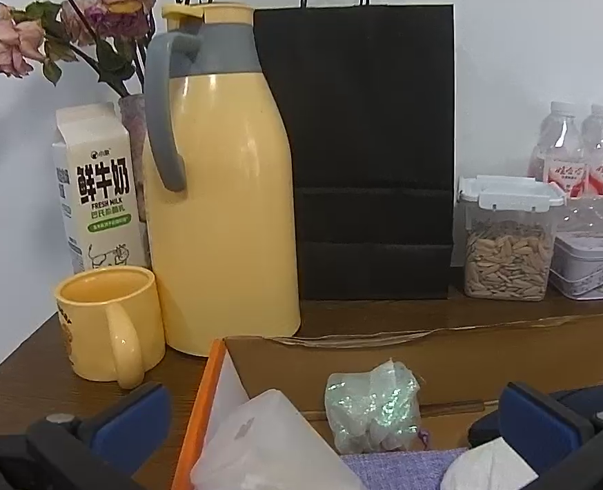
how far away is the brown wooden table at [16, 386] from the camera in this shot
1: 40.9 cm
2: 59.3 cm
1

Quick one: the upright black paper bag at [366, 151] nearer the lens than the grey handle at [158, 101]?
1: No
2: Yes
1

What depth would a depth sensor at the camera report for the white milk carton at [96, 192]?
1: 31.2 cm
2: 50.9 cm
2

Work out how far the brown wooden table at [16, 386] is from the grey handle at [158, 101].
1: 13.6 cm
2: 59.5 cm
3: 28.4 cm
3

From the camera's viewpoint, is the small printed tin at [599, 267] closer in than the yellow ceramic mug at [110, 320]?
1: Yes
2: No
2

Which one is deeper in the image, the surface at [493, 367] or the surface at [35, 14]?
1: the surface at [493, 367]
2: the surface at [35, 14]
2

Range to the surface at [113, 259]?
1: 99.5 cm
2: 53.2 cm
2

